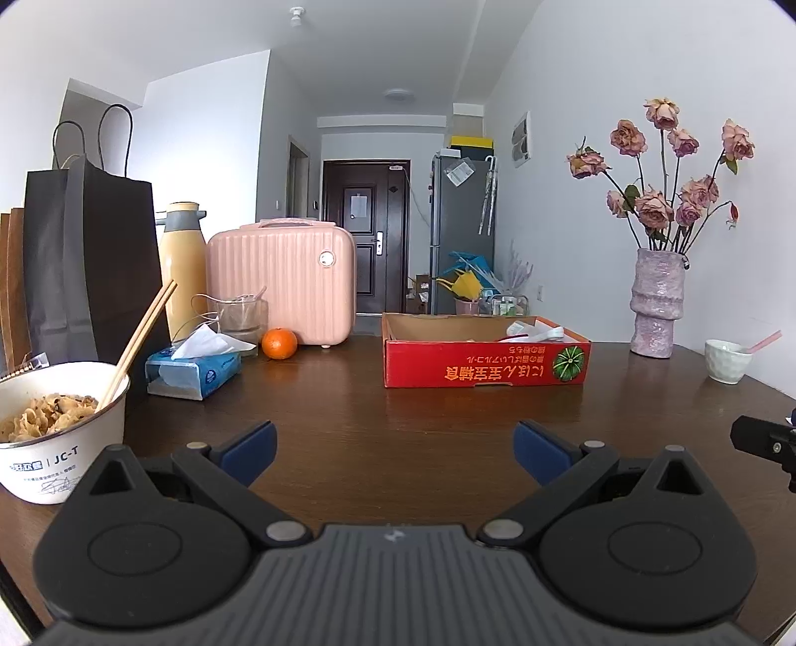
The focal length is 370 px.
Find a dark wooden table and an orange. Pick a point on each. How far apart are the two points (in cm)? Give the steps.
Dark wooden table: at (398, 433), depth ≈ 40.6 cm
Orange: at (280, 343), depth ≈ 63.6 cm
Gap across the image ≈ 22.7 cm
Depth gap = 63.6 - 40.6 = 23.0 cm
Straight-line distance = sqrt(gap across the image^2 + depth gap^2) = sqrt(22.7^2 + 23.0^2) = 32.3 cm
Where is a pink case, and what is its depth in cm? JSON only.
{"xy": [284, 283], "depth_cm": 68.9}
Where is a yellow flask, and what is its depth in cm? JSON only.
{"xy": [182, 269], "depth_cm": 68.6}
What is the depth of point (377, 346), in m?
0.755
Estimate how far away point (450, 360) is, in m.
0.528
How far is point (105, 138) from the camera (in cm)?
251.0
